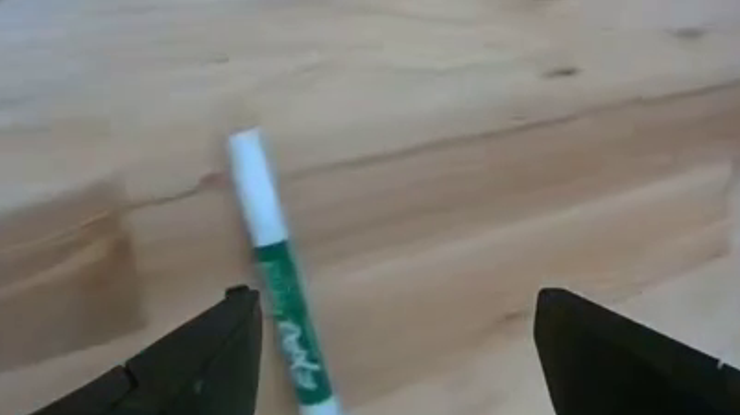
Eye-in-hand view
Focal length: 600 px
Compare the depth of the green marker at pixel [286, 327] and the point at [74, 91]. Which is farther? From the camera's viewpoint, the farther of the green marker at pixel [286, 327] and the point at [74, 91] is the green marker at pixel [286, 327].
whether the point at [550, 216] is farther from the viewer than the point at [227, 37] Yes
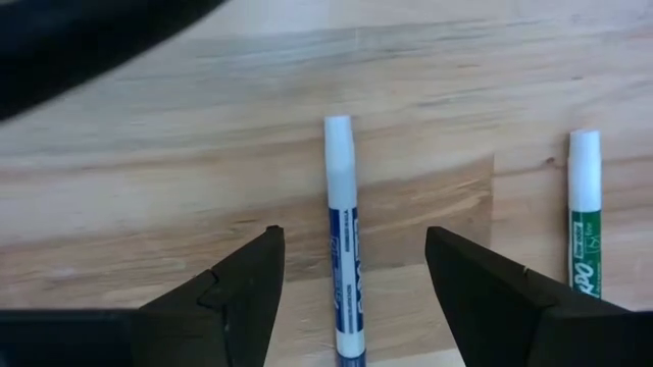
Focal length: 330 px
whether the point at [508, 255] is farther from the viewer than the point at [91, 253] Yes
